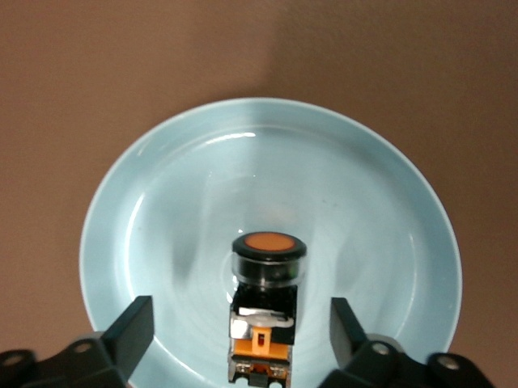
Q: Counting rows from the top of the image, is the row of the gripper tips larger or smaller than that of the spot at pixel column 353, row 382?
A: Smaller.
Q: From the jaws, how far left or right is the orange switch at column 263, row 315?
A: 1.1 centimeters to the right.
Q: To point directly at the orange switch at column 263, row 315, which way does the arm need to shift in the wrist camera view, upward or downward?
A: Up.
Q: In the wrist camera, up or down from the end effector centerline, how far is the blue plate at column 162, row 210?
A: 5.6 centimeters up.
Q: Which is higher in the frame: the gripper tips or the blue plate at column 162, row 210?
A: The blue plate at column 162, row 210.
